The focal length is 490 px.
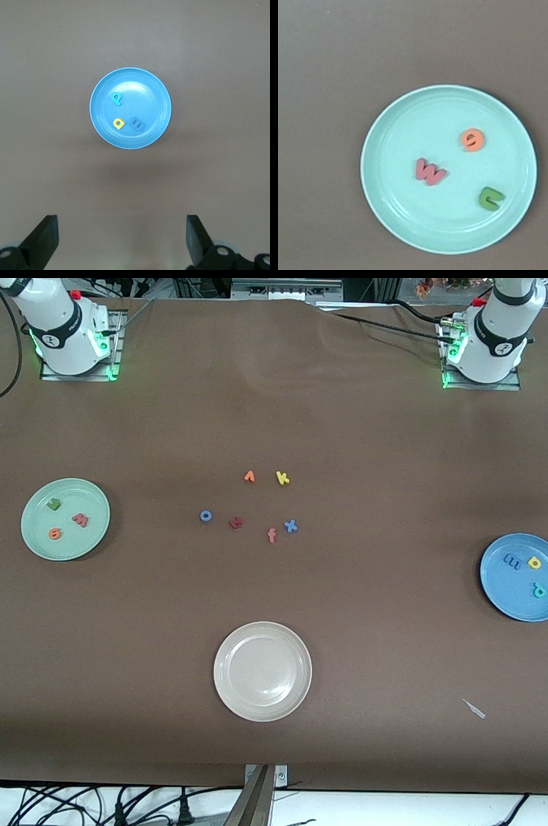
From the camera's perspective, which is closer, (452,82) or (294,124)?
(452,82)

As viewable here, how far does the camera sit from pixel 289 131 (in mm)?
620

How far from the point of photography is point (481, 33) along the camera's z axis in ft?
1.788

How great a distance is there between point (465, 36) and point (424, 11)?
0.172ft

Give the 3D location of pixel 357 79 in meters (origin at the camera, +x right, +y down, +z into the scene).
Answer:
(-0.062, -0.064, 0.588)

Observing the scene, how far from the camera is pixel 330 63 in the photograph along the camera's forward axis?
59.1 centimetres

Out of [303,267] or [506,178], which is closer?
[506,178]

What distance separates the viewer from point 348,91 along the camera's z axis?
594 millimetres

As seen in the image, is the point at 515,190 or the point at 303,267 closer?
the point at 515,190

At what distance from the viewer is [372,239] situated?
627 mm

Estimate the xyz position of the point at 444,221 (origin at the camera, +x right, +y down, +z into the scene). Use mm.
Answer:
(39, 103, 596)

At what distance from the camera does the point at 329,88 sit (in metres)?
0.598

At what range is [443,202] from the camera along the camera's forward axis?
1.940 ft

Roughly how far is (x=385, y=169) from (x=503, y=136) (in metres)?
0.143

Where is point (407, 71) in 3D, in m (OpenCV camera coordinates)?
(-0.004, -0.072, 0.573)

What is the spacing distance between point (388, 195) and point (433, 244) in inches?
3.03

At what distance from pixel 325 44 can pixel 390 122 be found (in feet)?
0.377

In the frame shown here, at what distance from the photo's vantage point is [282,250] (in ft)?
2.150

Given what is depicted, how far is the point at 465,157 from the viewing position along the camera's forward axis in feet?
1.885

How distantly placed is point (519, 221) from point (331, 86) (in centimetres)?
27.0

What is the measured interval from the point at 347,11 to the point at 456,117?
0.557ft
